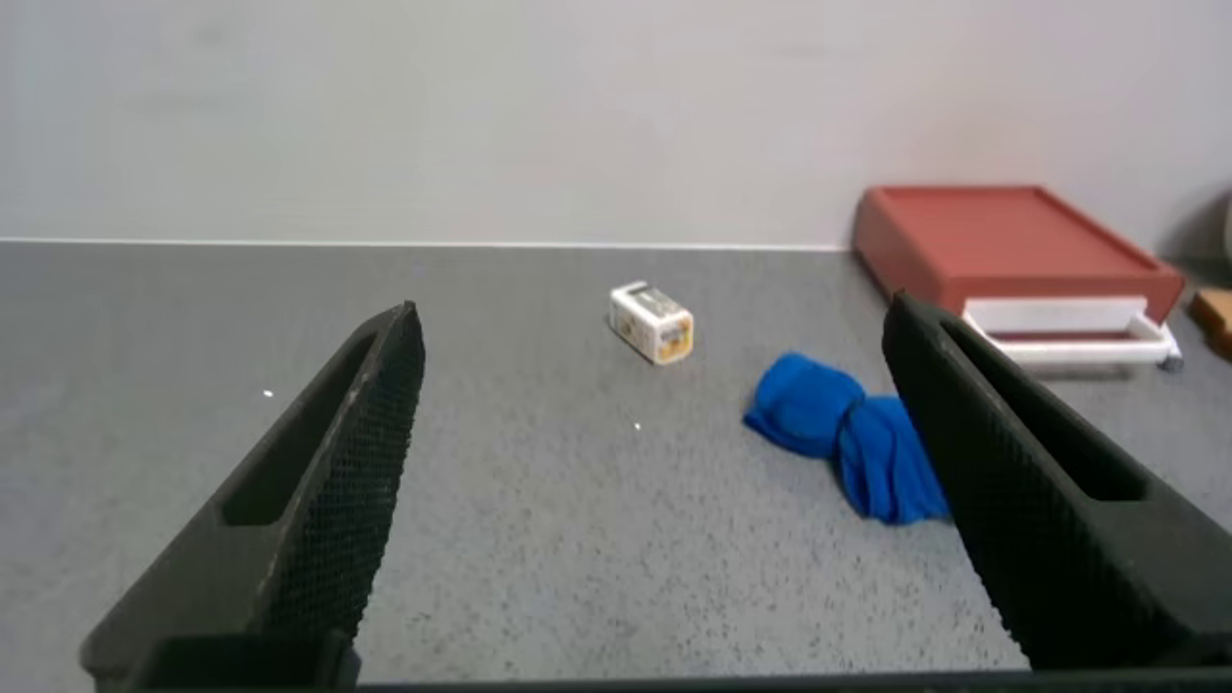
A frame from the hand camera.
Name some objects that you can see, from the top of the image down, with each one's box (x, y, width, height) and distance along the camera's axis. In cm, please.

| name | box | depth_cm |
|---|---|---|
| red box | [855, 187, 329, 136] | 57.8 |
| small white box | [608, 281, 87, 85] | 53.0 |
| brown wooden block | [1190, 289, 42, 71] | 57.1 |
| blue cloth | [745, 354, 204, 170] | 44.5 |

